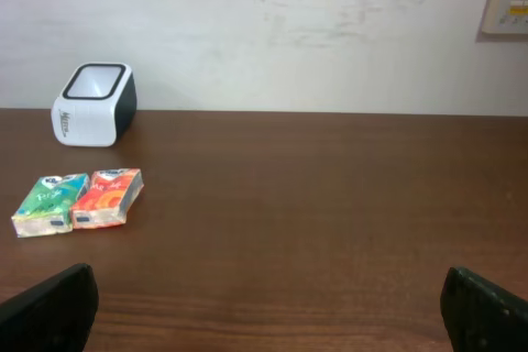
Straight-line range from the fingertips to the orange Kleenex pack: 30.4 cm.
